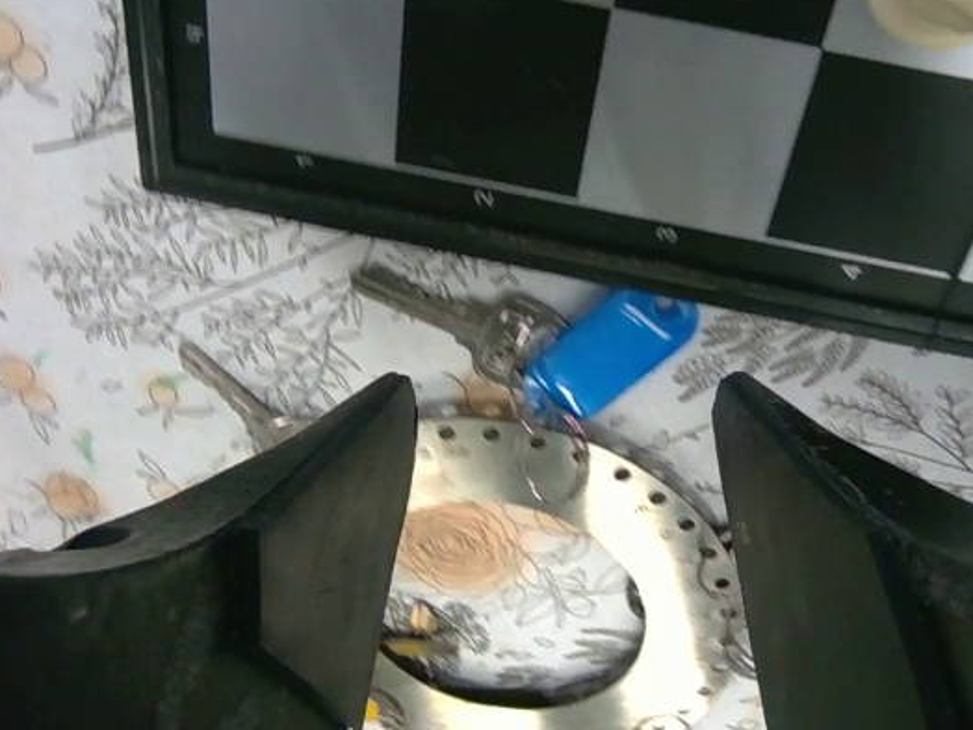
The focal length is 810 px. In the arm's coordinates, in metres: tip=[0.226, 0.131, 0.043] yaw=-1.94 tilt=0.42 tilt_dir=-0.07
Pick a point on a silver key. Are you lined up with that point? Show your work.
Silver key: at (504, 329)
Going straight down, the gripper lands at: (588, 294)
Gap right in the picture ≈ -0.020 m
Gap up in the picture ≈ -0.011 m
Picture right, in the arm's axes = (cos(yaw), sin(yaw)) = (cos(-1.94), sin(-1.94)) = (-0.361, -0.933)
Picture up, in the arm's axes = (-sin(yaw), cos(yaw)) = (0.933, -0.361)
Move = gap right * picture right + gap up * picture up = -0.020 * (-0.361, -0.933) + (-0.011) * (0.933, -0.361) = (-0.003, 0.023) m
Target = tip + move = (0.226, 0.131) + (-0.003, 0.023) = (0.223, 0.154) m
Distance to move = sqrt((-0.003)^2 + 0.023^2) = 0.023 m
Lined up (within 0.02 m)? 0.023 >= 0.02, so no
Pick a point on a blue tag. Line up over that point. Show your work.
Blue tag: at (628, 335)
Going straight down, the gripper lands at: (588, 294)
Gap right in the picture ≈ 0.010 m
Gap up in the picture ≈ -0.008 m
Picture right, in the arm's axes = (cos(yaw), sin(yaw)) = (cos(-1.94), sin(-1.94)) = (-0.361, -0.933)
Picture up, in the arm's axes = (-sin(yaw), cos(yaw)) = (0.933, -0.361)
Move = gap right * picture right + gap up * picture up = 0.010 * (-0.361, -0.933) + (-0.008) * (0.933, -0.361) = (-0.011, -0.006) m
Target = tip + move = (0.226, 0.131) + (-0.011, -0.006) = (0.215, 0.125) m
Distance to move = sqrt((-0.011)^2 + (-0.006)^2) = 0.013 m
Lined up before moving (within 0.02 m)? 0.013 < 0.02, so yes
